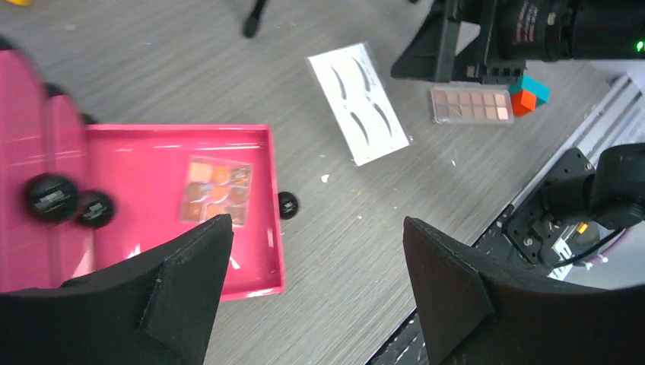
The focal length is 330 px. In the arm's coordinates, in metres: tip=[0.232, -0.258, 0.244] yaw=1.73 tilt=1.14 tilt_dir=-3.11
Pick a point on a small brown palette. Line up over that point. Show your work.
Small brown palette: pixel (216, 191)
Spot straight below the gripper: (266, 248)
Gap right in the image ~ -0.056 m
Gap up in the image ~ 0.058 m
Image right, in the arm's axes = (cos(yaw), sin(yaw)) = (cos(1.73), sin(1.73)) = (-0.159, 0.987)
Image up, in the arm's axes = (-sin(yaw), cos(yaw)) = (-0.987, -0.159)
Move = gap right * image right + gap up * image up = -0.056 * (-0.159, 0.987) + 0.058 * (-0.987, -0.159) = (-0.048, -0.064) m
Goal = tip + move = (0.232, -0.258) + (-0.048, -0.064) = (0.184, -0.322) m
Distance to move = sqrt((-0.048)**2 + (-0.064)**2) = 0.080 m
Already lined up (within 0.02 m)? 0.080 >= 0.02, so no
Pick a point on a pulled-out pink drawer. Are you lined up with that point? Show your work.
Pulled-out pink drawer: pixel (145, 160)
Spot straight below the gripper: (266, 248)
Gap right in the image ~ -0.127 m
Gap up in the image ~ 0.085 m
Image right, in the arm's axes = (cos(yaw), sin(yaw)) = (cos(1.73), sin(1.73)) = (-0.159, 0.987)
Image up, in the arm's axes = (-sin(yaw), cos(yaw)) = (-0.987, -0.159)
Move = gap right * image right + gap up * image up = -0.127 * (-0.159, 0.987) + 0.085 * (-0.987, -0.159) = (-0.064, -0.139) m
Goal = tip + move = (0.232, -0.258) + (-0.064, -0.139) = (0.168, -0.397) m
Distance to move = sqrt((-0.064)**2 + (-0.139)**2) = 0.153 m
Lined up (within 0.02 m)? 0.153 >= 0.02, so no
